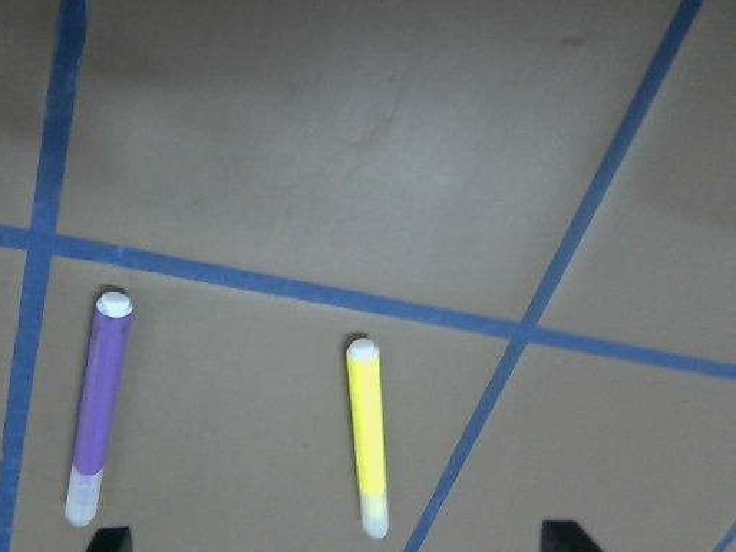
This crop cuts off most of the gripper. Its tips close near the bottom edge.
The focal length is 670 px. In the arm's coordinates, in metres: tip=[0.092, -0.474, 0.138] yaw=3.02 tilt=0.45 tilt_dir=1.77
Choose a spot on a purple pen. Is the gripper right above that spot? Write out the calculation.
Purple pen: at (112, 317)
Spot straight below the gripper: (254, 247)
Offset right in the picture ≈ -0.065 m
Offset up in the picture ≈ -0.021 m
Picture right, in the arm's axes = (cos(yaw), sin(yaw)) = (cos(3.02), sin(3.02)) = (-0.993, 0.121)
Picture up, in the arm's axes = (-sin(yaw), cos(yaw)) = (-0.121, -0.993)
Move = offset right * picture right + offset up * picture up = -0.065 * (-0.993, 0.121) + (-0.021) * (-0.121, -0.993) = (0.067, 0.013) m
Goal = tip + move = (0.092, -0.474) + (0.067, 0.013) = (0.159, -0.461) m
Length of the move = sqrt(0.067^2 + 0.013^2) = 0.068 m
Lined up (within 0.02 m)? 0.068 >= 0.02, so no
